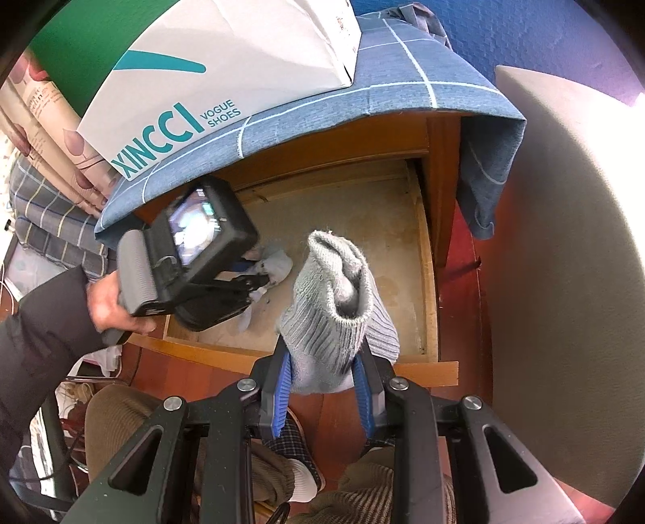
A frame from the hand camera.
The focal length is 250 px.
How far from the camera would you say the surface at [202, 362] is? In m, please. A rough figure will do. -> It's 0.19 metres away.
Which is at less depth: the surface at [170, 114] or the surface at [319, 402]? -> Looks like the surface at [170, 114].
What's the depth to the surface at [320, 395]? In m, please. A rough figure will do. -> Maybe 0.48 metres.
